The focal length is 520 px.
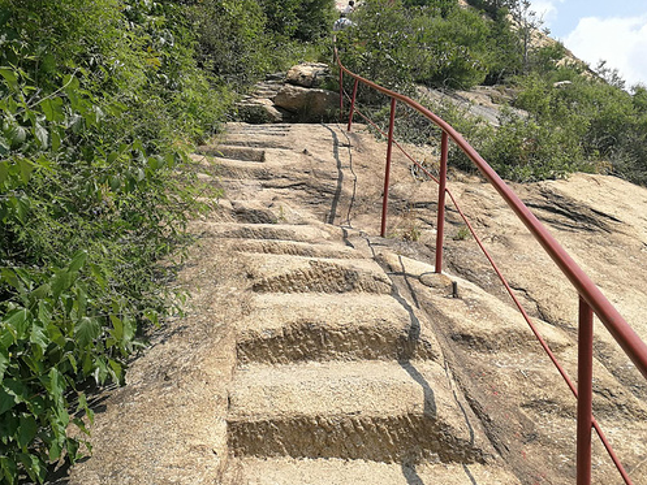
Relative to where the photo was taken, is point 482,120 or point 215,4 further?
point 215,4

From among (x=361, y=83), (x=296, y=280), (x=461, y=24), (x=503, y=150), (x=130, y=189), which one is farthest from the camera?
(x=461, y=24)

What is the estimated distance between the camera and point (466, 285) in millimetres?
3609

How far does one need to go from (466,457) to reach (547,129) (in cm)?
580

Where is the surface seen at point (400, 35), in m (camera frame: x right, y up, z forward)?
(1.26, 3.38, 8.38)

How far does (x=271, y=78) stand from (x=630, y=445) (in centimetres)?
876

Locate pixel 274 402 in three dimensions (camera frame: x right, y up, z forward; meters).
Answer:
(-0.23, -0.74, 2.42)

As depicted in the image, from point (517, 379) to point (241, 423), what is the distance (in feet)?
4.96

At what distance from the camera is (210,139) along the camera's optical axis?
602 centimetres

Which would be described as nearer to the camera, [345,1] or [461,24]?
[461,24]

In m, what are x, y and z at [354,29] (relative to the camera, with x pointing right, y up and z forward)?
(0.53, 3.61, 8.68)

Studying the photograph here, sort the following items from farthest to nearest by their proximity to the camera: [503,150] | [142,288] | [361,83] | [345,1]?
[345,1], [361,83], [503,150], [142,288]

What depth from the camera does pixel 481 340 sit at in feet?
10.0

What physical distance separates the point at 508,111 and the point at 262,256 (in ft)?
18.2

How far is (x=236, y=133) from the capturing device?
22.7 feet

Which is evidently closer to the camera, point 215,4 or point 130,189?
point 130,189

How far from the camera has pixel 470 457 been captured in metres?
2.33

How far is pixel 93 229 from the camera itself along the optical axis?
250 centimetres

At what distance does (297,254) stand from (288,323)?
98 cm

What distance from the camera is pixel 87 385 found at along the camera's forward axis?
8.51ft

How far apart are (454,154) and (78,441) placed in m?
5.64

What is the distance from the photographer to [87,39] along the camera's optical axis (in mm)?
3204

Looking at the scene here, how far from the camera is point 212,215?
14.5 ft
